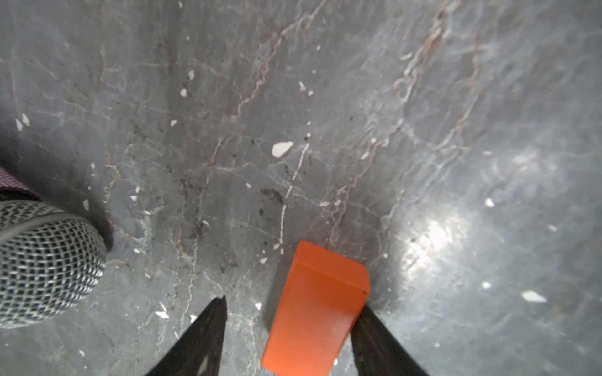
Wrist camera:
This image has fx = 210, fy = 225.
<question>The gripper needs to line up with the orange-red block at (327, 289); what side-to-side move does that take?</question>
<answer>1.5 cm to the right</answer>
